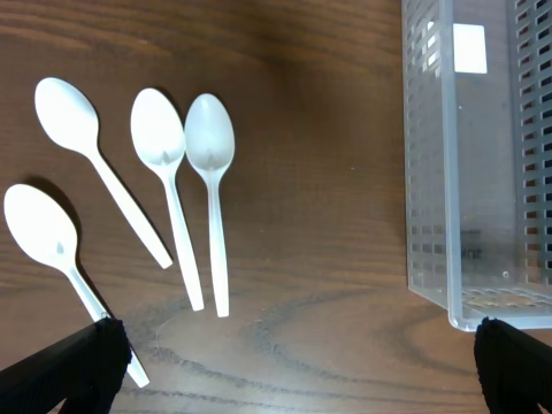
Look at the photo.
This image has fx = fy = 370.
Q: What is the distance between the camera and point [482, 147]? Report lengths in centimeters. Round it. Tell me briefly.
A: Looks like 32 cm.
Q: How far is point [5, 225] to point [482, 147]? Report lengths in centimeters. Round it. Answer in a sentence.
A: They're about 39 cm apart.
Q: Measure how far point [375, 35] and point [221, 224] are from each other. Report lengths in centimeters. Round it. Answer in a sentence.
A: It's about 21 cm.
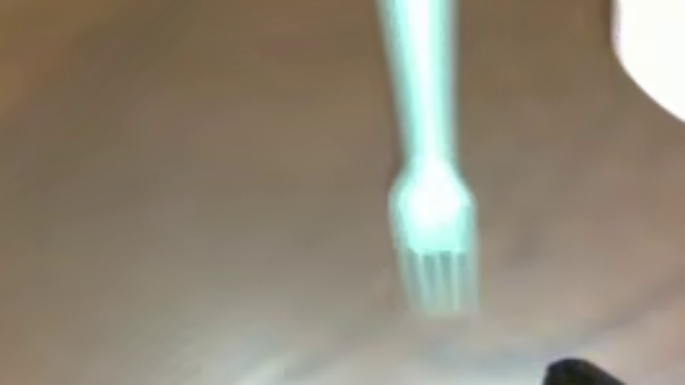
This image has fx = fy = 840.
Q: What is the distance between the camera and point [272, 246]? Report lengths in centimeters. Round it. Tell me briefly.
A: Looks like 34 cm.
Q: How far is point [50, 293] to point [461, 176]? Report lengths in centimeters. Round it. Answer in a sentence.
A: They're about 17 cm apart.
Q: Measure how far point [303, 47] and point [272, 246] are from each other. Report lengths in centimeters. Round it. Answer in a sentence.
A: It's about 8 cm.
